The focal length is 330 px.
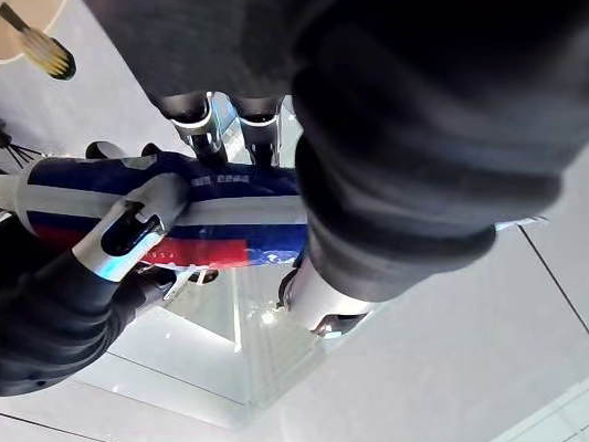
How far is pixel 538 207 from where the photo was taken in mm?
60

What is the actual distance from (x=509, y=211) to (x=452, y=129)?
2.2 centimetres

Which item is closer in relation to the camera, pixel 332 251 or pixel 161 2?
pixel 161 2

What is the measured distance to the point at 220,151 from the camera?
0.18m

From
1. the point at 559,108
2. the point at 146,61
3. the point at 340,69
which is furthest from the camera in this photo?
the point at 146,61

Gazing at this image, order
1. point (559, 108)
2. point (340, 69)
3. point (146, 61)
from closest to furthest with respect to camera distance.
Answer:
point (559, 108)
point (340, 69)
point (146, 61)

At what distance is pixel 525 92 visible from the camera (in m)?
0.04

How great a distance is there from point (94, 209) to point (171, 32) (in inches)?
6.01

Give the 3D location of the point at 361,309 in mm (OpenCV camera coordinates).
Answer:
(29, 38, 141)

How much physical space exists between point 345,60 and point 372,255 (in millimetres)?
43

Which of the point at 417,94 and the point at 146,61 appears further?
the point at 146,61

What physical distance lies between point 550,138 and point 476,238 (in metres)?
0.03

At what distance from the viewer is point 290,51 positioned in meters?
0.07

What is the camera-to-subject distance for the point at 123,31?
7.6cm

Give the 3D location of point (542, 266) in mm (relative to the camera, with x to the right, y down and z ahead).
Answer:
(780, 146, 1033)

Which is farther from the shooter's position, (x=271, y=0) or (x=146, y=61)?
(x=146, y=61)

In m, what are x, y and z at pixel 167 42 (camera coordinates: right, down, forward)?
(-0.027, -0.037, 0.075)

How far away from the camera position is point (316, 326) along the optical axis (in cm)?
15.3

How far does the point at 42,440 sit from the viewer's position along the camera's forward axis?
0.99 meters

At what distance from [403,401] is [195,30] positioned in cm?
144.7

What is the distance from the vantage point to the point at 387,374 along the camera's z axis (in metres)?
1.16

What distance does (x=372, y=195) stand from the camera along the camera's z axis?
0.08 meters

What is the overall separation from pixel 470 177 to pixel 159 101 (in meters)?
0.11
